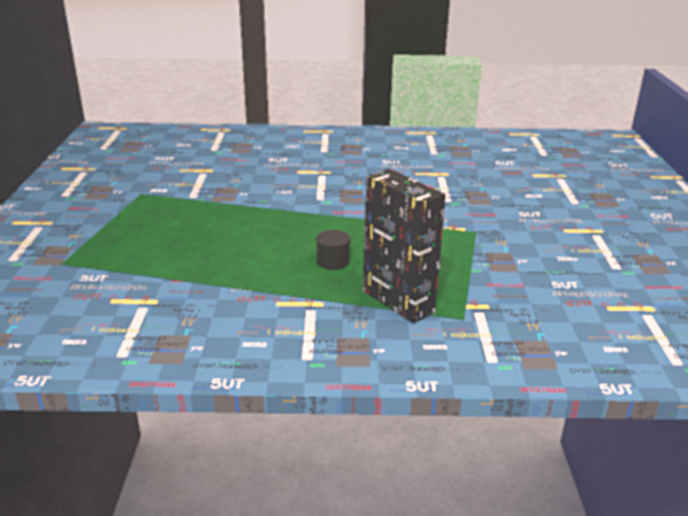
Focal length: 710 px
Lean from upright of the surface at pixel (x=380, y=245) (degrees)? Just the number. 0
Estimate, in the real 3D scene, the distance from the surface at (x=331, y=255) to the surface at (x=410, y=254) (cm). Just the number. 16.2
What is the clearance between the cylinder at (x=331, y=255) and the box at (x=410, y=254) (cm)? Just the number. 5.9
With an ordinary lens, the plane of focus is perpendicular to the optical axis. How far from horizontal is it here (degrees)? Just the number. 60
